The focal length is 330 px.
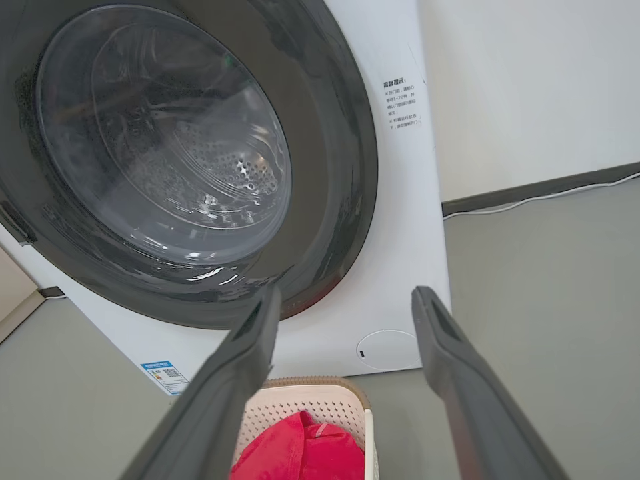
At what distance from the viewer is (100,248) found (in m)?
0.469

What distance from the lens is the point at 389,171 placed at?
0.376 m

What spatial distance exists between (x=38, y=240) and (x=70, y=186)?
0.091m

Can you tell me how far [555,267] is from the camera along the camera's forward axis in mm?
647

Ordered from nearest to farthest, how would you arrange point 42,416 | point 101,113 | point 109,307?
point 101,113
point 109,307
point 42,416

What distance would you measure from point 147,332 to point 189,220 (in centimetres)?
25.4

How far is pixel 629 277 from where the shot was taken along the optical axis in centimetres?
57.2

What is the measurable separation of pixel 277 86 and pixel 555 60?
0.611 m

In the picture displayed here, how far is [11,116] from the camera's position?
373mm

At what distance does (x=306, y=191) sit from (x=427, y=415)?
1.369 ft

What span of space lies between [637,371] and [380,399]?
40.1cm

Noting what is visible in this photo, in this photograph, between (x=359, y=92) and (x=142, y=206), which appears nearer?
(x=359, y=92)

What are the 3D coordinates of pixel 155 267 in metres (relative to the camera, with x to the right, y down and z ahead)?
(-0.233, 0.039, 0.478)

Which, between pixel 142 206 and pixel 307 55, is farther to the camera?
pixel 142 206

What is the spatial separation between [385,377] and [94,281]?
1.630 ft

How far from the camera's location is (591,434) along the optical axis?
0.415 m

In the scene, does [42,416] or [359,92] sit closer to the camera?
[359,92]

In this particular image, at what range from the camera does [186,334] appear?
0.576 metres

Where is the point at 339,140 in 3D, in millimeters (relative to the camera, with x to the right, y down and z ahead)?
(20, -96, 317)

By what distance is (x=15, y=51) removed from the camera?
0.326 metres

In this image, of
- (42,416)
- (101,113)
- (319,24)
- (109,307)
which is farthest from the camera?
(42,416)

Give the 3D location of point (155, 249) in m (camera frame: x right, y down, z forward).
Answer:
(-0.230, 0.013, 0.474)

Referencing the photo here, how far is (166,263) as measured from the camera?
0.475 meters
